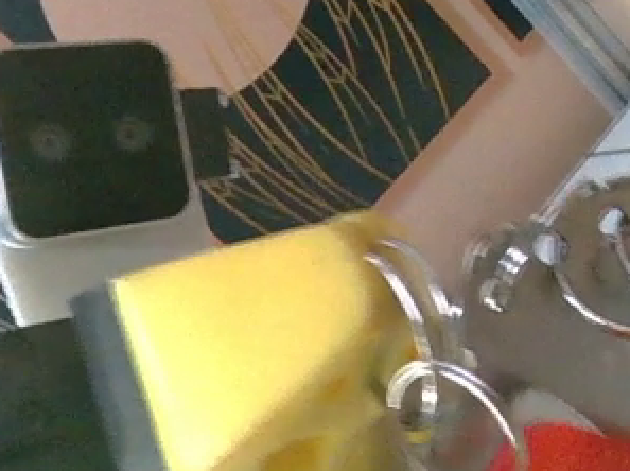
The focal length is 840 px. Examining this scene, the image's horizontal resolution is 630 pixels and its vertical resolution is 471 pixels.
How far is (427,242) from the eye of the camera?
32.49 inches

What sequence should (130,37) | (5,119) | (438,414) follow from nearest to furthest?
(438,414), (5,119), (130,37)

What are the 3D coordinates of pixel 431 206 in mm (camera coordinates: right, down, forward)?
(113, -28, 823)

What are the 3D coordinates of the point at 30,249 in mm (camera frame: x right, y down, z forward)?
(-61, 3, 177)

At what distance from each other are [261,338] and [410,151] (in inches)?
28.51

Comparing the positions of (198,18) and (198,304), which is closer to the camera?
(198,304)

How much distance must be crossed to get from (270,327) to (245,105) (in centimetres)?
68.3

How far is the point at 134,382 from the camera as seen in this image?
118mm

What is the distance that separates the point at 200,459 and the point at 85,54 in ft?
0.356

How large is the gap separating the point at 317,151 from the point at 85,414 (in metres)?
0.646

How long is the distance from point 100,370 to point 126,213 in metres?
0.056

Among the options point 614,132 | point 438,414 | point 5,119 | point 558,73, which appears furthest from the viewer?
point 558,73

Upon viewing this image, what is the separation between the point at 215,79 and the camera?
767 millimetres

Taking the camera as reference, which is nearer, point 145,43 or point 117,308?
point 117,308

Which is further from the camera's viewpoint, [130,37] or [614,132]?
[614,132]

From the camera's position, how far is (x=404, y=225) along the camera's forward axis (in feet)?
2.683

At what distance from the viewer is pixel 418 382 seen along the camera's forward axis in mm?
107

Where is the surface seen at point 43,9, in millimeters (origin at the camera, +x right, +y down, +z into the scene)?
(-236, -196, 724)

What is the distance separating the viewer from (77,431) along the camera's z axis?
15.7cm

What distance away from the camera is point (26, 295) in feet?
0.587

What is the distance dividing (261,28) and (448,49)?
18.7 cm

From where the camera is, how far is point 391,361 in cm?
10.7

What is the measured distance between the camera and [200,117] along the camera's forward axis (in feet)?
0.659
